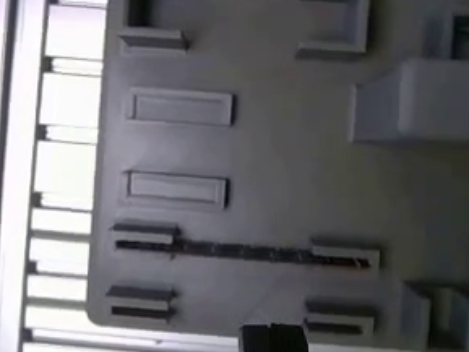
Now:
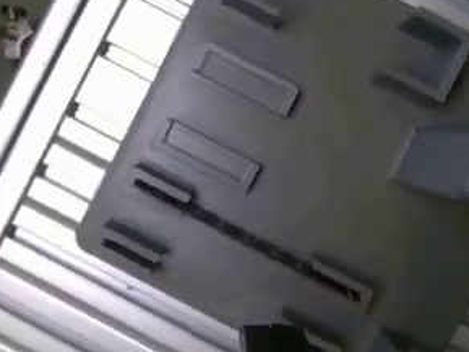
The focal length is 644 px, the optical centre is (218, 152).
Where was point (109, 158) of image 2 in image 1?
[87, 230]
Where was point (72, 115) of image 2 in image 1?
[38, 205]
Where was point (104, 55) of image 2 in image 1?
[45, 138]
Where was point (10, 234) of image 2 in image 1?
[28, 338]
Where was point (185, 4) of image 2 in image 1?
[98, 60]
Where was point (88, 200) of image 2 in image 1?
[84, 277]
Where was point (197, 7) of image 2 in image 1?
[108, 59]
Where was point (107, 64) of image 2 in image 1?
[51, 144]
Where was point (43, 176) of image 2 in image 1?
[35, 271]
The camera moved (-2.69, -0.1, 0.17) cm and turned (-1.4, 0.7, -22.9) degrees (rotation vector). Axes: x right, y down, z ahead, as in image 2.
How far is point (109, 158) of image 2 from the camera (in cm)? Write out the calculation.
Same point in image 1: (87, 230)
Lens distortion: small
Without the rotation = (87, 230) rotated by (1.4, -0.7, 22.9) degrees = (62, 156)
Shift in x = 62 - 109 = -47 px
Pixels from centre = 62 - 218 = -156 px
Depth = (focal length * move right - pixels from centre * move ahead) / shift = (644 * (-2.69) - (-156) * 0.17) / (-47) = (-1732.36 - (-26.52)) / (-47) = -1705.84 / (-47) = 36.3 cm
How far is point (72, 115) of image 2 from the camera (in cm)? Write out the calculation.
Same point in image 1: (38, 205)
Lens distortion: small
Without the rotation = (38, 205) rotated by (1.4, -0.7, 22.9) degrees = (26, 114)
Shift in x = 26 - 72 = -46 px
Pixels from centre = 26 - 218 = -192 px
Depth = (focal length * move right - pixels from centre * move ahead) / shift = (644 * (-2.69) - (-192) * 0.17) / (-46) = (-1732.36 - (-32.64)) / (-46) = -1699.72 / (-46) = 37.0 cm
